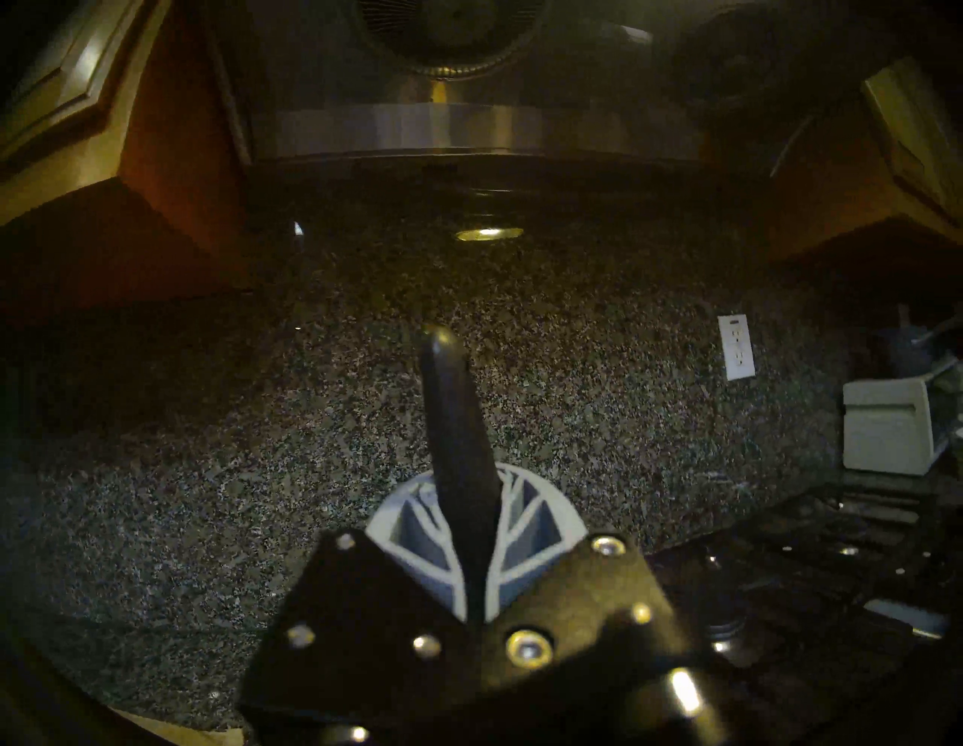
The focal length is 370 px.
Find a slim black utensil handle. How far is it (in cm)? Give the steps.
Pixel: (453, 417)
Opposite edges: (434, 478), (496, 465)
Size in pixels = √((496 − 434)² + (478 − 465)²) = 63 px
Real size ≈ 1.8 cm
Distance from the camera = focal length × real size / size in pixels = 370 × 1.8 / 63 = 10.6 cm
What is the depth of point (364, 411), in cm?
47.8
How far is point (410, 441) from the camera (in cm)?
48.7
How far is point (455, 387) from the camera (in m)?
0.109
